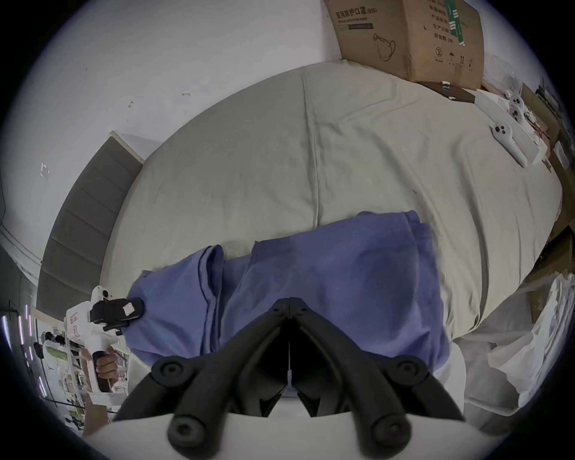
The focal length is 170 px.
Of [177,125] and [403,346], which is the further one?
[177,125]

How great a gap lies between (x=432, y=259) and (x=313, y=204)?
0.512 feet

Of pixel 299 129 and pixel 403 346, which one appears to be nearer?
pixel 403 346

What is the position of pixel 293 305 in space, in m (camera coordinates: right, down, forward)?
(0.003, 0.042, 0.090)

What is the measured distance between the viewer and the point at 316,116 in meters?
0.32

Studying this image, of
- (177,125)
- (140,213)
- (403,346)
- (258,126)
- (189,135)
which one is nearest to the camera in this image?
(403,346)

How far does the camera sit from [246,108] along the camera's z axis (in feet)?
1.62

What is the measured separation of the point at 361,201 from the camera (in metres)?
0.20

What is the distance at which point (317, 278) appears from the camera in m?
0.15

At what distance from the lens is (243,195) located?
0.894ft

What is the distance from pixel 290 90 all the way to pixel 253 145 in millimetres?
329

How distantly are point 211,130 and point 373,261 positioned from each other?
2.095 ft

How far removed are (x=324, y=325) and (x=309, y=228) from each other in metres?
0.14

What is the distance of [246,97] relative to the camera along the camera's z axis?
0.59 m

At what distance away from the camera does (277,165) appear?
27.8 cm

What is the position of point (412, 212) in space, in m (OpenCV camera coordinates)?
(0.142, -0.020, 0.158)

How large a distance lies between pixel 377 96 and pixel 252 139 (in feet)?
1.10

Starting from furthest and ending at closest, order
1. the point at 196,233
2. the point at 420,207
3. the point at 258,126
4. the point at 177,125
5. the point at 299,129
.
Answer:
the point at 177,125 > the point at 258,126 > the point at 299,129 > the point at 196,233 > the point at 420,207

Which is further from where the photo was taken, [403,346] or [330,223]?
[330,223]

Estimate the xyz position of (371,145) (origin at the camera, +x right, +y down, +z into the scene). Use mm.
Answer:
(135, -136, 231)

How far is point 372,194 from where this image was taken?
195 millimetres

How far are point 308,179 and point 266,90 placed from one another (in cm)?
61.0

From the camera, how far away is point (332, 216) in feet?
0.66
